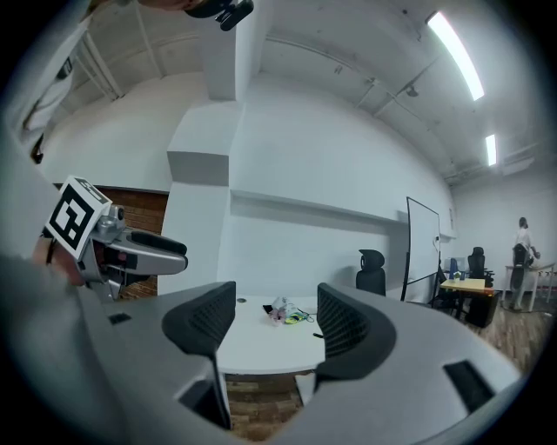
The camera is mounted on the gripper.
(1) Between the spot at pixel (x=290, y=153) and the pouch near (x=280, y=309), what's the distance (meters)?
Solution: The vector from the spot at pixel (x=290, y=153) to the pouch near (x=280, y=309) has a length of 1.047 m.
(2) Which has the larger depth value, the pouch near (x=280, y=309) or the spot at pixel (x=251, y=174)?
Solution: As for the pouch near (x=280, y=309) and the spot at pixel (x=251, y=174), the farther away is the spot at pixel (x=251, y=174).
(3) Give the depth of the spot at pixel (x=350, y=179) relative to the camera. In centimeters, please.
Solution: The spot at pixel (x=350, y=179) has a depth from the camera of 106.7 cm.
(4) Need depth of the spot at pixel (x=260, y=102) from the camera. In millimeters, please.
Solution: From where the picture was taken, the spot at pixel (x=260, y=102) is about 1006 mm away.
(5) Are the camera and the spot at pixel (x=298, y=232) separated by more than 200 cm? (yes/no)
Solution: no
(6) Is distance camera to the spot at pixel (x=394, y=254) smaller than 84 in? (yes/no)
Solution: yes
